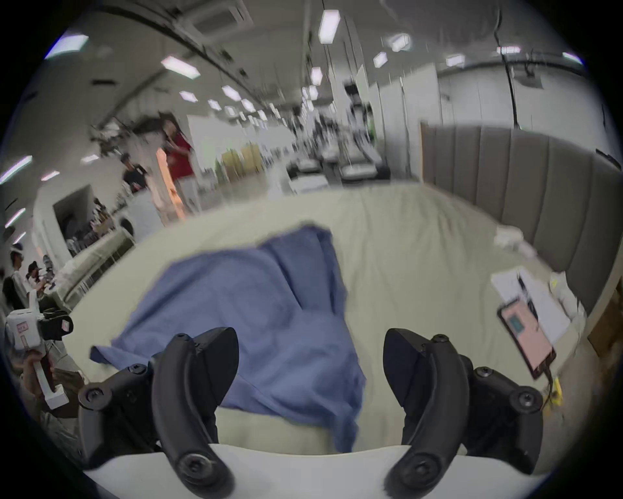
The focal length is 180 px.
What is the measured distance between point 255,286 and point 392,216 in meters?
0.52

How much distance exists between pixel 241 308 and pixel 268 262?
139 millimetres

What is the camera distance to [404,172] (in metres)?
2.99

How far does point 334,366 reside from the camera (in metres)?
0.20

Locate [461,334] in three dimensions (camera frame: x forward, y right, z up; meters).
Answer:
(0.216, 0.248, -0.140)

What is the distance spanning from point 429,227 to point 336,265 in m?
0.35

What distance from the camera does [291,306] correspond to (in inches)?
12.95

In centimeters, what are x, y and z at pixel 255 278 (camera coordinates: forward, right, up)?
(41.2, -13.0, -6.6)

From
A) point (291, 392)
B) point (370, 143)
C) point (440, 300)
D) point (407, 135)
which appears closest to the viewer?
point (291, 392)

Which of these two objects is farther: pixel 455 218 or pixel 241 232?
pixel 241 232

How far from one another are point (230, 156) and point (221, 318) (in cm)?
799.8

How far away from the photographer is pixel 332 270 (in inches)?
15.58

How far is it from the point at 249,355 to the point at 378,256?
357 mm

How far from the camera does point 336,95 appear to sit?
13.925 ft

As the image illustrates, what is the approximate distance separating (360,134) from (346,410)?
2553 millimetres

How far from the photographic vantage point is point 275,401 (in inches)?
6.88

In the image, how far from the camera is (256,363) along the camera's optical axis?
233mm

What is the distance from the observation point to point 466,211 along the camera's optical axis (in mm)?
553

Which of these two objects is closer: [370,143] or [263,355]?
[263,355]

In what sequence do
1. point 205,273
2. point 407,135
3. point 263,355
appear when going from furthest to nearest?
point 407,135 > point 205,273 > point 263,355

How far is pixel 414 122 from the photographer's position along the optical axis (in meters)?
2.15

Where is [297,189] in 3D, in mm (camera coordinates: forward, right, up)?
(1345, -111, 453)

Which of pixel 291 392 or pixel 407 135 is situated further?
pixel 407 135
